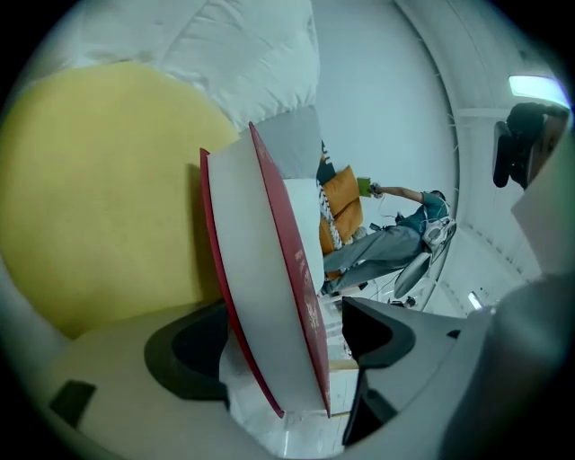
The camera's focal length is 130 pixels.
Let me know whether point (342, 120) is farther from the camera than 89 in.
no
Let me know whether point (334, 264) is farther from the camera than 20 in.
yes
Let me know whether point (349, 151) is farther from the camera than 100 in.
no
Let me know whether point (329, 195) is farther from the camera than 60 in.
no
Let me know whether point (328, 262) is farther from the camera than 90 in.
no
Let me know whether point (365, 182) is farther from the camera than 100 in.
no
